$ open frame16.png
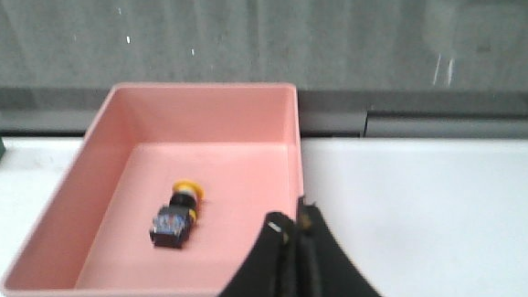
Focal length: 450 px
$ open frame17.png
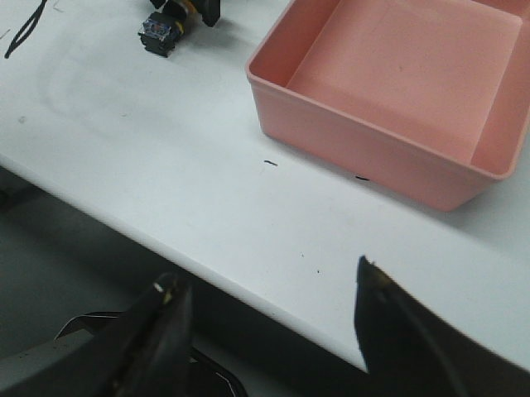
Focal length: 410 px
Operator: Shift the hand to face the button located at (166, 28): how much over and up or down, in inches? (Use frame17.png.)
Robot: 4.7 in to the left and 3.1 in up.
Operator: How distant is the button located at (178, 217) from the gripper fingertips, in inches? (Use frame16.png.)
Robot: The gap is 15.9 in.
